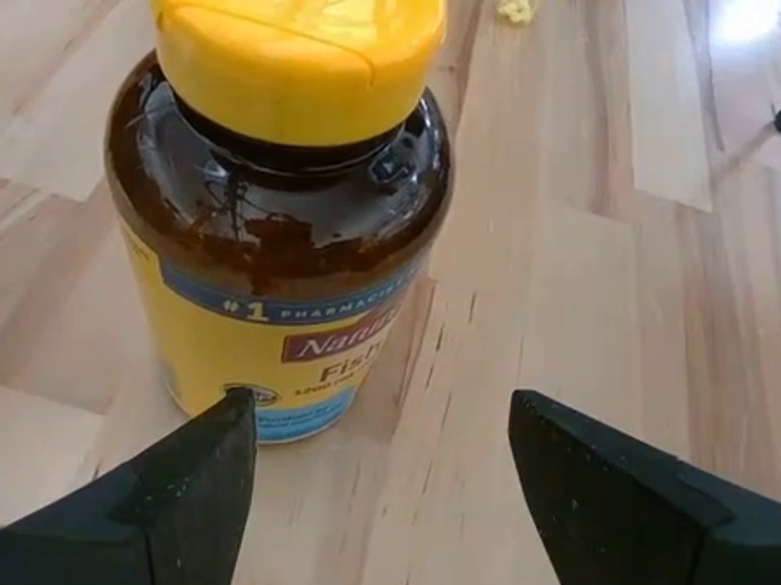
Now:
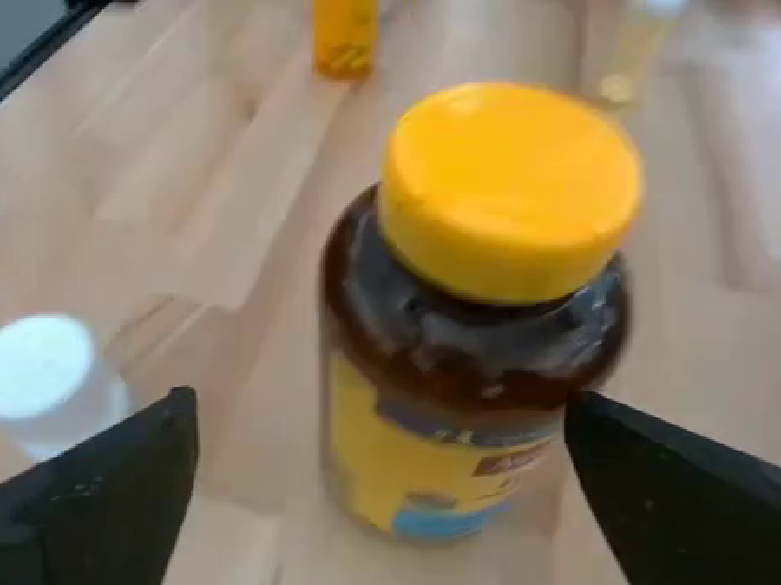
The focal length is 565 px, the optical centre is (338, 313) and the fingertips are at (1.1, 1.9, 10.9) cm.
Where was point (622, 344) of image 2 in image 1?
[442, 220]
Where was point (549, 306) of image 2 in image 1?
[351, 161]
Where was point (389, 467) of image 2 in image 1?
[199, 354]
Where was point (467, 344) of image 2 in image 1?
[259, 200]
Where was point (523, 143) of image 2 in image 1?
out of view
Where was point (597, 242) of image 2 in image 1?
[377, 74]
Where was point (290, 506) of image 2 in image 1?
[116, 404]
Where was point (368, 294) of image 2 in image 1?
[159, 151]
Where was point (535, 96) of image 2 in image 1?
out of view
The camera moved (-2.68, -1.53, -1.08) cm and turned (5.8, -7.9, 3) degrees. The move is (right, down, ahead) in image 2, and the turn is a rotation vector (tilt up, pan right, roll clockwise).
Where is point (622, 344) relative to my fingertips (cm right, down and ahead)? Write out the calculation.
Same point in image 1: (442, 220)
Lens distortion: small
Corrected for the turn = (442, 220) rotated by (-5.8, 7.9, -3) degrees = (520, 268)
Shift in x = 520 - 622 = -102 px
Pixels from centre = 520 - 338 = 182 px
Depth = (focal length × move right - pixels from centre × move ahead) / shift = (565 × (-2.68) - 182 × (-1.08)) / (-102) = (-1514.2 - (-196.56)) / (-102) = -1317.64 / (-102) = 12.9 cm
Right of the camera = (x - centre x) × depth / focal length = (622 - 338) × 12.9 / 565 = 6.5 cm
Down from the camera = (y - centre y) × depth / focal length = (344 - 313) × 12.9 / 565 = 0.7 cm
From the fingertips = (right, down, depth) - fingertips = (6.5, 0.7, 12.9) - (1.1, 1.9, 10.9) = (5.4, -1.2, 2.0) cm
Is that point where the fingertips would close? no
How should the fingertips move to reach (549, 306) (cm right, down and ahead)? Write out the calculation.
Same point in image 1: (351, 161)
Lens distortion: small
Corrected for the turn = (351, 161) rotated by (-5.8, 7.9, -3) degrees = (422, 217)
Shift in x = 422 - 549 = -127 px
Pixels from centre = 422 - 338 = 84 px
Depth = (focal length × move right - pixels from centre × move ahead) / shift = (565 × (-2.68) - 84 × (-1.08)) / (-127) = (-1514.2 - (-90.72)) / (-127) = -1423.48 / (-127) = 11.2 cm
Right of the camera = (x - centre x) × depth / focal length = (549 - 338) × 11.2 / 565 = 4.2 cm
Down from the camera = (y - centre y) × depth / focal length = (306 - 313) × 11.2 / 565 = -0.1 cm
From the fingertips = (right, down, depth) - fingertips = (4.2, -0.1, 11.2) - (1.1, 1.9, 10.9) = (3.1, -2.0, 0.3) cm
Is that point where the fingertips would close? maybe
